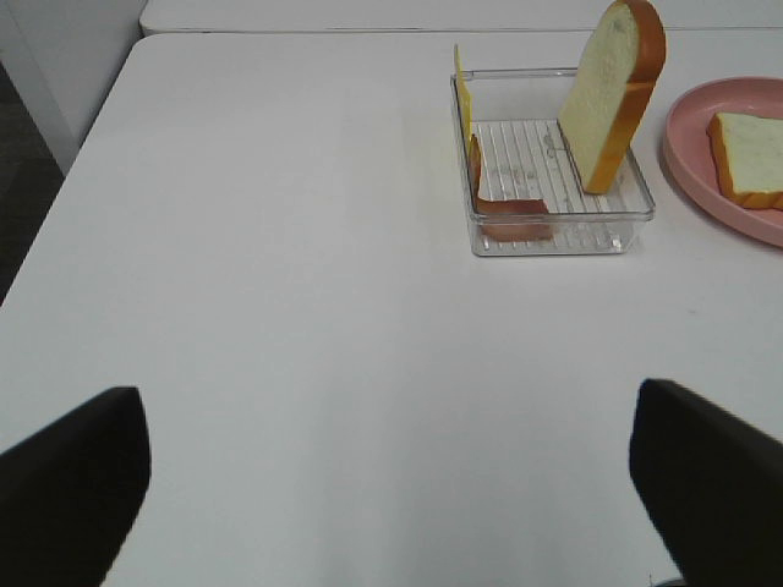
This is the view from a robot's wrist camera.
(1) Would moving the gripper 56 centimetres in its pointing direction leave it still before the top bread slice at <620, 64>? (yes/no)
Solution: no
(2) Where does the top bread slice at <620, 64> sit, left or right, with respect to the gripper?
Solution: right
(3) Would the jaws have to travel up or down in the wrist-cam image to be aimed directly at the top bread slice at <620, 64>?
Solution: up
